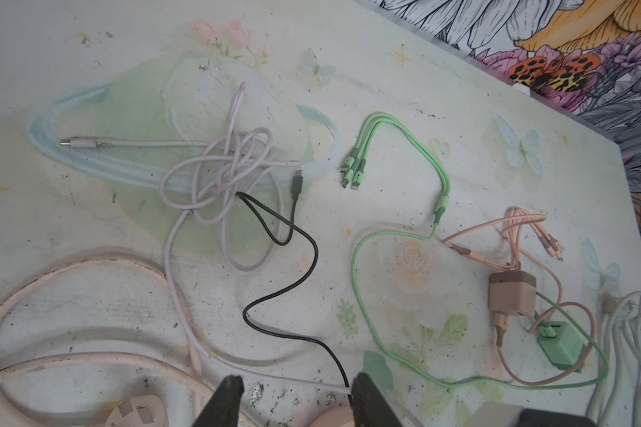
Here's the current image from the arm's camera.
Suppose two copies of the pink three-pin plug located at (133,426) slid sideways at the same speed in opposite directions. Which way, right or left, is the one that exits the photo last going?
right
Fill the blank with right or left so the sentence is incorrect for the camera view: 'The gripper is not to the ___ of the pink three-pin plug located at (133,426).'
right
